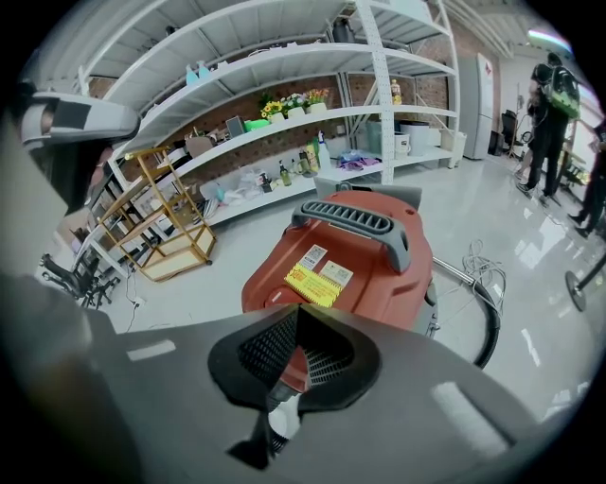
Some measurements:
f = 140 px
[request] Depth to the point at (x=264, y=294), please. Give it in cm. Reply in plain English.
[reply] 15.0cm or so.
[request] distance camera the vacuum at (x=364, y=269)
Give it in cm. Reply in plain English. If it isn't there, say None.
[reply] The vacuum at (x=364, y=269) sits about 13.5cm away.
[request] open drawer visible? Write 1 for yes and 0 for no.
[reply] 0
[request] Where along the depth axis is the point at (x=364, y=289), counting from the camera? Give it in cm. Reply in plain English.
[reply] About 12.4cm from the camera.
